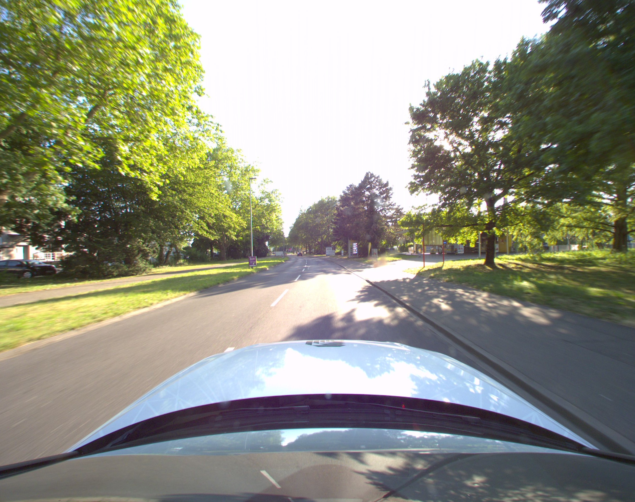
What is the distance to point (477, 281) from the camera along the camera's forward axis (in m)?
8.75

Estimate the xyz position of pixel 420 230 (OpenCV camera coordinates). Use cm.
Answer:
(681, -132, 1651)

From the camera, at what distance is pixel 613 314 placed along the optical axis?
4.47 meters

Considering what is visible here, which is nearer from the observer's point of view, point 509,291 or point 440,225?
point 509,291

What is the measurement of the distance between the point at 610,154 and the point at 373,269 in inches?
603

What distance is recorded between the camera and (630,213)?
16.0 metres

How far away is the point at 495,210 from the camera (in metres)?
12.9

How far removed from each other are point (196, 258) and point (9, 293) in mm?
29570

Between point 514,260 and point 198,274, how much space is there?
23.3 meters

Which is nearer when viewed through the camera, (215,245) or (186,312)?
(186,312)

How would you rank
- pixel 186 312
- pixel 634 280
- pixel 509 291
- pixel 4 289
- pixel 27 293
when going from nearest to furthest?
pixel 186 312 → pixel 509 291 → pixel 634 280 → pixel 27 293 → pixel 4 289

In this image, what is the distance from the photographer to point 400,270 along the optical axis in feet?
53.8

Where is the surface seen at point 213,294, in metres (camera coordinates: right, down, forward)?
(-4.24, 1.74, 9.28)

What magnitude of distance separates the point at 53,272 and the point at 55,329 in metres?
20.4

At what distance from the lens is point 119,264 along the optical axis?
1927 centimetres

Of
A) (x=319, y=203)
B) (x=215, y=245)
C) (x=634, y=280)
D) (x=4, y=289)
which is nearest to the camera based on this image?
(x=634, y=280)

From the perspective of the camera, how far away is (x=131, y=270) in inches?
730

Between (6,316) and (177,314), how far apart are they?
351cm

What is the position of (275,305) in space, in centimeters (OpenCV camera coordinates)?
(-133, 158, 678)

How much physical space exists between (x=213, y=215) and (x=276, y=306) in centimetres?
2426

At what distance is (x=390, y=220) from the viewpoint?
114 ft

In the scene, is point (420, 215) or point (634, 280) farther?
point (420, 215)

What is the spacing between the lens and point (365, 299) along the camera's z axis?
7428mm
